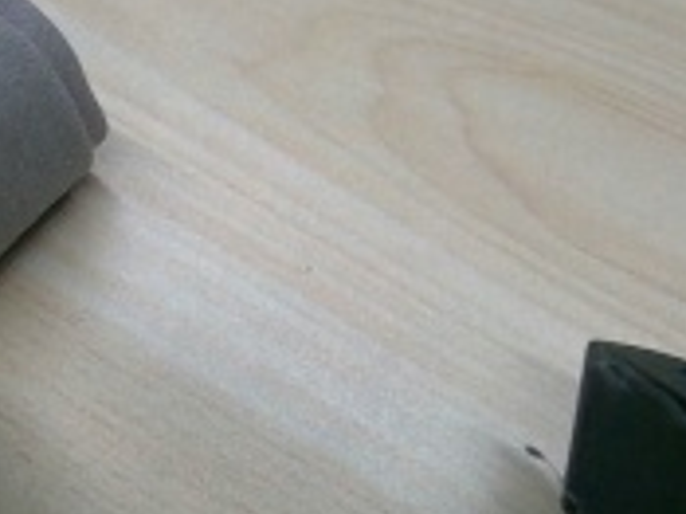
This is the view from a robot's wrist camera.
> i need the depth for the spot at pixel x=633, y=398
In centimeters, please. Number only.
8.6
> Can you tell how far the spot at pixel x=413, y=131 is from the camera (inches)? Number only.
5.5
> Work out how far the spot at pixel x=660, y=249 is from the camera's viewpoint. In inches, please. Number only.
5.3
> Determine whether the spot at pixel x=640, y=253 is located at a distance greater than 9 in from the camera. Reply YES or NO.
NO.
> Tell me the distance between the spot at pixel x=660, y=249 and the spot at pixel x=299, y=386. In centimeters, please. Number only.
5.8
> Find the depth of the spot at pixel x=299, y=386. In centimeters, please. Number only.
11.1
